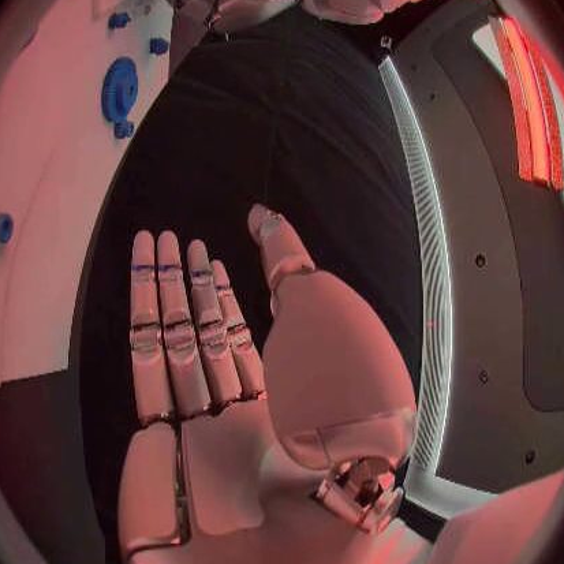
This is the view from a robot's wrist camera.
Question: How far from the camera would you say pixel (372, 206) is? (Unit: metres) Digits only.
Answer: 0.935

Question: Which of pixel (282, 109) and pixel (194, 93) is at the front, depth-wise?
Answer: pixel (194, 93)

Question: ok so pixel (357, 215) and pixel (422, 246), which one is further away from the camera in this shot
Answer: pixel (422, 246)

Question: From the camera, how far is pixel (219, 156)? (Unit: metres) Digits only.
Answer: 0.575

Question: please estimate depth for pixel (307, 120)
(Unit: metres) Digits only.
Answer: 0.821

